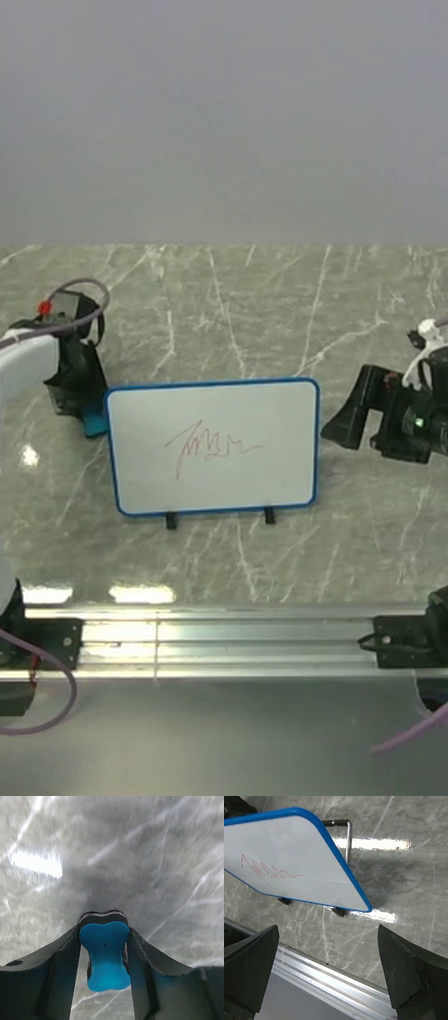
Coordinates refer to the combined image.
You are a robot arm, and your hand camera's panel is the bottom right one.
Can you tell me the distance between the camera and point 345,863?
7.86 inches

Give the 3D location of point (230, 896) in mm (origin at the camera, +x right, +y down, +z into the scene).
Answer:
(-340, -35, 580)

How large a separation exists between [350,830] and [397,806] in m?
0.09

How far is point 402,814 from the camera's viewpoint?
0.28 m

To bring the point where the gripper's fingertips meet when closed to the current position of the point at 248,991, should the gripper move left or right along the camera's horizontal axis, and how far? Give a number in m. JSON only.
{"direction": "left", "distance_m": 0.040}

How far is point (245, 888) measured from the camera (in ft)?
1.74

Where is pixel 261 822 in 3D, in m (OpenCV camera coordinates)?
(-0.073, -0.083, 0.175)

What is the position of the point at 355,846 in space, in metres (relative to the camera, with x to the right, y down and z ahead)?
(0.034, -0.111, 0.331)

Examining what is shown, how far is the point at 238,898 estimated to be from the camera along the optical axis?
1.827ft

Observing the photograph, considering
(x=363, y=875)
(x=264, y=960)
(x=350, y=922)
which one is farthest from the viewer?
(x=350, y=922)

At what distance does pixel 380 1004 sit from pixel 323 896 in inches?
9.27

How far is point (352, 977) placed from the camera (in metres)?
0.38

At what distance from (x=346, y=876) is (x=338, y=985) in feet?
0.90

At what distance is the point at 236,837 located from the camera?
0.730 feet

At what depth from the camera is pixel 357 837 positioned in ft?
1.07

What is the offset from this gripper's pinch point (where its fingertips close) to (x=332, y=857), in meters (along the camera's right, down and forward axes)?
(0.003, -0.071, 0.044)

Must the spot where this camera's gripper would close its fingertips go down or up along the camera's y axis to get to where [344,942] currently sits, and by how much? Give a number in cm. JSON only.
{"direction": "down", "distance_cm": 5.2}

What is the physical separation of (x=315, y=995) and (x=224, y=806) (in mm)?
464

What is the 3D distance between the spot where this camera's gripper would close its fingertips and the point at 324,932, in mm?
252

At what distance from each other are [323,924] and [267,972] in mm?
275

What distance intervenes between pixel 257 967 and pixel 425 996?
0.294 ft

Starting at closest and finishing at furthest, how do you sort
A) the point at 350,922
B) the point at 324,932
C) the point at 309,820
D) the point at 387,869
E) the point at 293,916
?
the point at 309,820
the point at 387,869
the point at 350,922
the point at 324,932
the point at 293,916

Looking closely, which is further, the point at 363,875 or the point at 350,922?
the point at 350,922

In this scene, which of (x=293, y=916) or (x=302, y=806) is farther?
(x=293, y=916)

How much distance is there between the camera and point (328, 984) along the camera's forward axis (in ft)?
1.36

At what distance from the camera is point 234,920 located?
23.23 inches

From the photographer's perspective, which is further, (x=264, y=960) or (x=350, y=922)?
(x=350, y=922)
